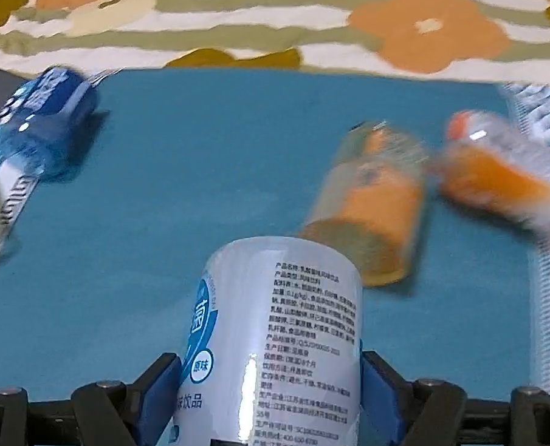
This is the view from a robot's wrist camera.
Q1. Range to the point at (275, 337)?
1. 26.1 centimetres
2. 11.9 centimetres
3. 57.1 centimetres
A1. 2

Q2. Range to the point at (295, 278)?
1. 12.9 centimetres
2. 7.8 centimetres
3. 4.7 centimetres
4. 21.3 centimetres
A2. 1

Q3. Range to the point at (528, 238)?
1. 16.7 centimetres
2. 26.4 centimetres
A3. 2

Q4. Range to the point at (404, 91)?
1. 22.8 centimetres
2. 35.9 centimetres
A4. 2

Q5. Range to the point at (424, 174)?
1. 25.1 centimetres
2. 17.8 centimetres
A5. 1

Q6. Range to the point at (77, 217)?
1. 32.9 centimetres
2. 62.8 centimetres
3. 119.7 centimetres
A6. 1

